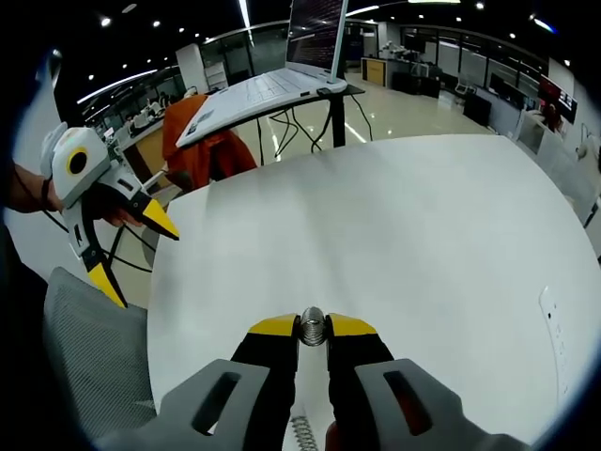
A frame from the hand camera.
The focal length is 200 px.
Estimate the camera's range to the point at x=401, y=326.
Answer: Roughly 17.1 centimetres.
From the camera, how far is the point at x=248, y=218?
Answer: 29.1 centimetres, roughly.
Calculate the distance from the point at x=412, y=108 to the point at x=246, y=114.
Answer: I get 360.2 centimetres.
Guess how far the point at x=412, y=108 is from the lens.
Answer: The point at x=412, y=108 sits about 261.6 centimetres away.
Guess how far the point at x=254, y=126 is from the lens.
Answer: I'd estimate 258.6 centimetres.
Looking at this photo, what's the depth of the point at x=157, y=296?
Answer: The depth is 22.1 centimetres.
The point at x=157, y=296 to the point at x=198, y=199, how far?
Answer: Looks like 20.0 centimetres.
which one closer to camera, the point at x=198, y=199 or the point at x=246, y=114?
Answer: That would be the point at x=246, y=114.
